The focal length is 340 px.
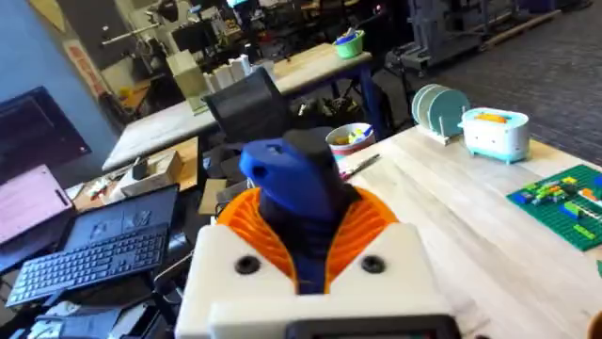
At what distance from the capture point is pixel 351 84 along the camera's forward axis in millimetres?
3265

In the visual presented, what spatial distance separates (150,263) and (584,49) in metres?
3.904

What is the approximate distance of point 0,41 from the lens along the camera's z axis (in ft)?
8.093

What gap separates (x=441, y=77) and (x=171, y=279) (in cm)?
379.5

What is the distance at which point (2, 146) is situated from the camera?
1.870 metres

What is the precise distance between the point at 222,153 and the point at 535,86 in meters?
2.584

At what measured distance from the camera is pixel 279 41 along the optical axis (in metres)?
4.299

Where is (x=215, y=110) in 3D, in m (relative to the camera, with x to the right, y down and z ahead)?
(-0.555, -0.338, 2.141)

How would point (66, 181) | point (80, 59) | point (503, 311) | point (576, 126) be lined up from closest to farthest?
1. point (503, 311)
2. point (576, 126)
3. point (66, 181)
4. point (80, 59)

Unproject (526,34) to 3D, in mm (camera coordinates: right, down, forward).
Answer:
(2489, -1472, 3868)

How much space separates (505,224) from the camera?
1.977 ft

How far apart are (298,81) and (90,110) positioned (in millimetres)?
1786

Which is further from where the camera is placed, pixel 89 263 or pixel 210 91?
pixel 210 91

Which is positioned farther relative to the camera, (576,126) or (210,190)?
(576,126)

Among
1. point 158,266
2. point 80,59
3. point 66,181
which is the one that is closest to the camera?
point 158,266

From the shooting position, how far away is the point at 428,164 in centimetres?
81.8

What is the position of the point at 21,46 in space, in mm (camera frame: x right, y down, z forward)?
(-2091, -872, 2530)

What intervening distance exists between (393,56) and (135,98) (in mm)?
3065

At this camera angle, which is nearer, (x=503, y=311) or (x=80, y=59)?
(x=503, y=311)

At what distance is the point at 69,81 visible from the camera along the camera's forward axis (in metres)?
2.718

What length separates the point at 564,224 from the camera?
563mm

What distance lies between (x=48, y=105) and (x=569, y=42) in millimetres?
4308

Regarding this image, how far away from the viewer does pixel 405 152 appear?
2.918 ft
